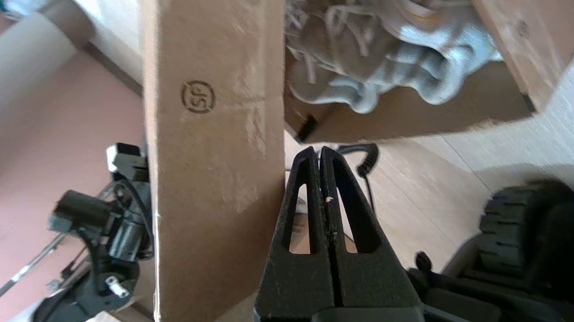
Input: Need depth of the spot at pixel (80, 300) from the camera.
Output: 470 mm.
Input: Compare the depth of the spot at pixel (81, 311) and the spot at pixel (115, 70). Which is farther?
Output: The spot at pixel (115, 70).
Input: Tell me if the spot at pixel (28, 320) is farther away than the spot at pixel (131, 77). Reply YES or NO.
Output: NO.
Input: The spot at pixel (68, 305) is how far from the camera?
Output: 474 mm.
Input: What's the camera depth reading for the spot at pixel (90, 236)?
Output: 437 mm.
